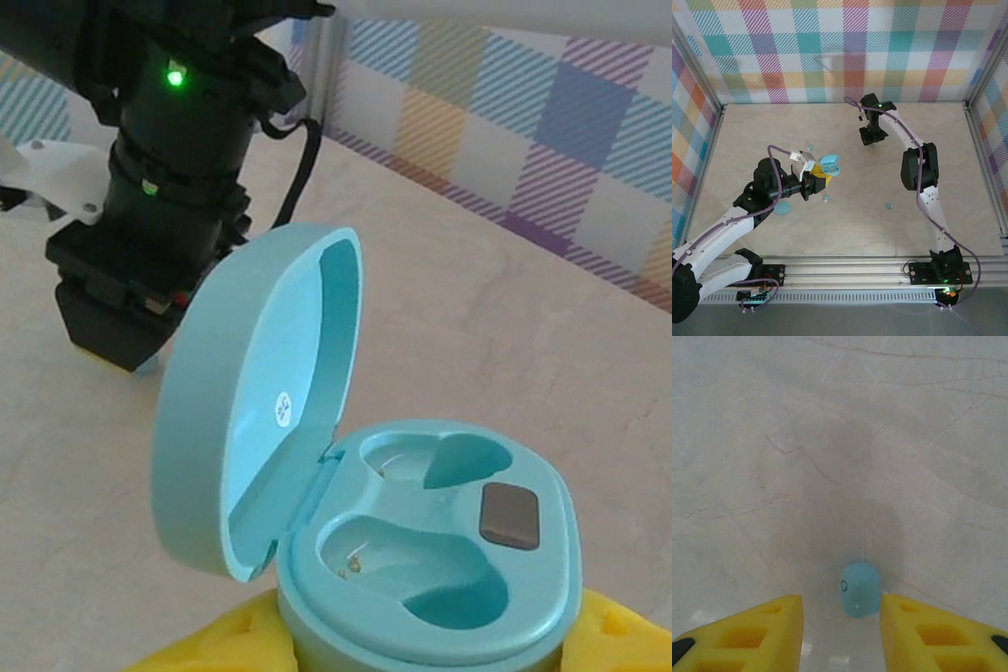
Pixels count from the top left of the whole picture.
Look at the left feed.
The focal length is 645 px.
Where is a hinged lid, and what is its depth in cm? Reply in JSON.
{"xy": [247, 433], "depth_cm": 9.2}
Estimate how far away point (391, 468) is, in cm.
10.8
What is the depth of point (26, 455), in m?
0.353
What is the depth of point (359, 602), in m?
0.071
